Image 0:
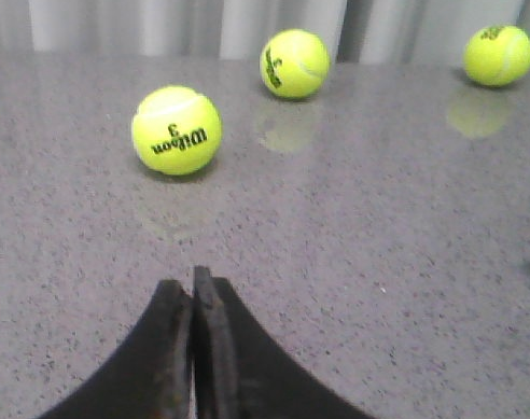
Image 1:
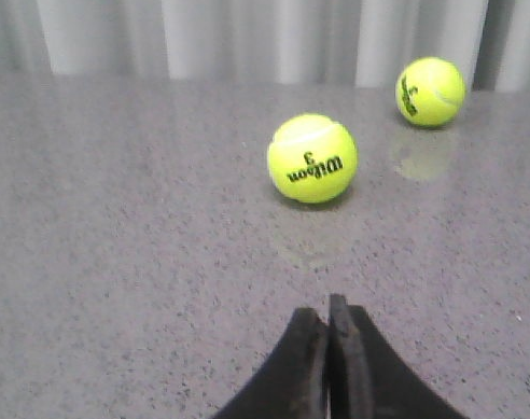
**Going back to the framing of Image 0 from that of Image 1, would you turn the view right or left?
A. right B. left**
A

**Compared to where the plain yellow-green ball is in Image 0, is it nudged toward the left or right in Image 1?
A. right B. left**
A

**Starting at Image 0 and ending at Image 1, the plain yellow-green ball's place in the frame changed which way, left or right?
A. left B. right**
B

